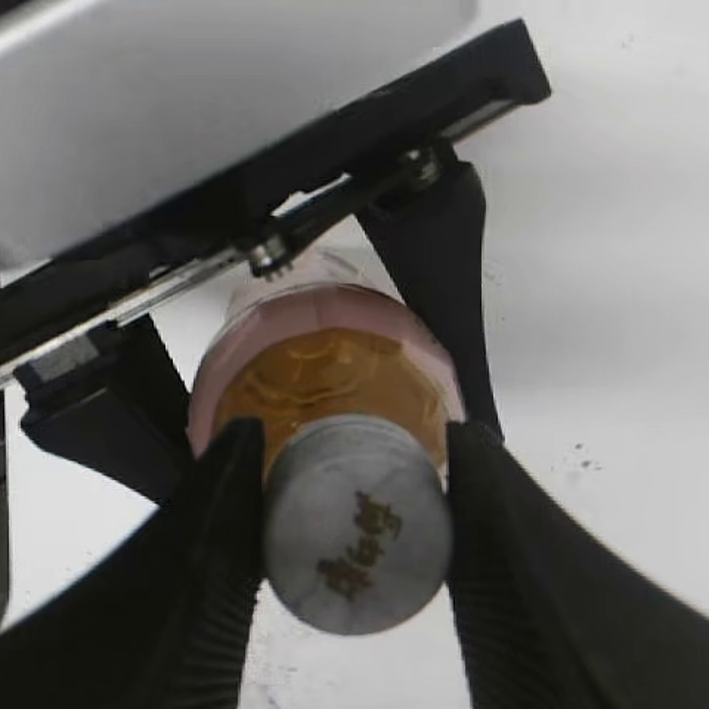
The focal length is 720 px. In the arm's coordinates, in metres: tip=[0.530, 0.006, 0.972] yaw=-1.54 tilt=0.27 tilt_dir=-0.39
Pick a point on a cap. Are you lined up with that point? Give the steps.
Cap: pixel (358, 523)
Where the gripper would land: (358, 479)
Error right in the picture ~ -0.002 m
Error up in the picture ~ 0.000 m
Picture right, in the arm's axes = (cos(yaw), sin(yaw)) = (cos(-1.54), sin(-1.54)) = (0.031, -1.000)
Picture up, in the arm's axes = (-sin(yaw), cos(yaw)) = (1.000, 0.031)
Move = error right * picture right + error up * picture up = -0.002 * (0.031, -1.000) + 0.000 * (1.000, 0.031) = (0.000, 0.002) m
Goal = tip + move = (0.530, 0.006) + (0.000, 0.002) = (0.530, 0.008) m
Distance to move = sqrt(0.000**2 + 0.002**2) = 0.002 m
Lined up (within 0.02 m)? 0.002 < 0.02, so yes
